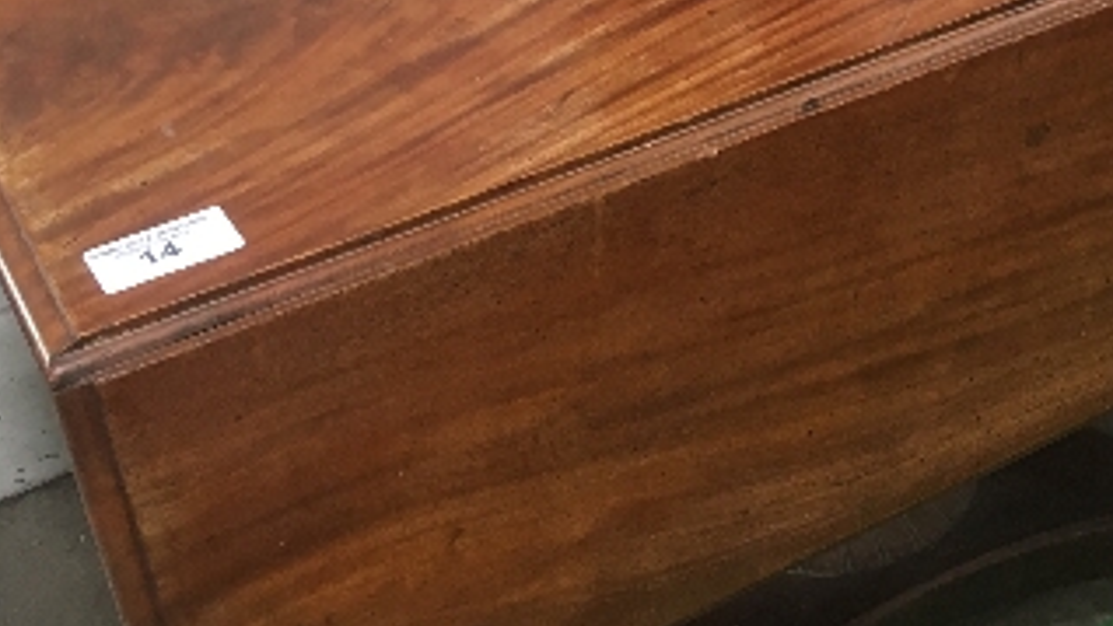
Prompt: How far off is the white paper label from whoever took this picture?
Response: The white paper label appears at a camera distance of 1.49 m.

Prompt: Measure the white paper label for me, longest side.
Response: The object referred to as the white paper label is roughly 0.08 m long.

